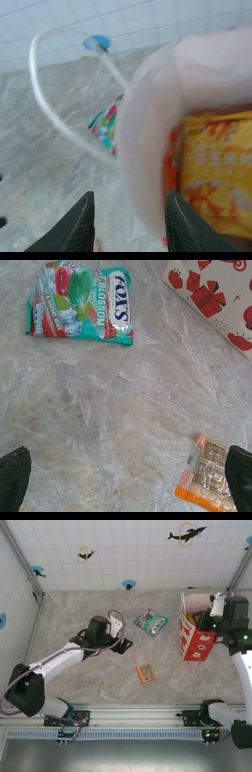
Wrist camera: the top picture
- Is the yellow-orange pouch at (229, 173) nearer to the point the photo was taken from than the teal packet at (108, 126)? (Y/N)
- Y
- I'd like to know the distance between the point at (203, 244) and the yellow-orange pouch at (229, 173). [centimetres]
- about 20.5 cm
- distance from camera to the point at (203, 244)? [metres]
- about 0.053 m
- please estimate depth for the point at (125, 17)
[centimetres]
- about 54.3 cm
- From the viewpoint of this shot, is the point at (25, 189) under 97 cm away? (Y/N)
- Y
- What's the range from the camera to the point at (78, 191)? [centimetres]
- about 45.9 cm
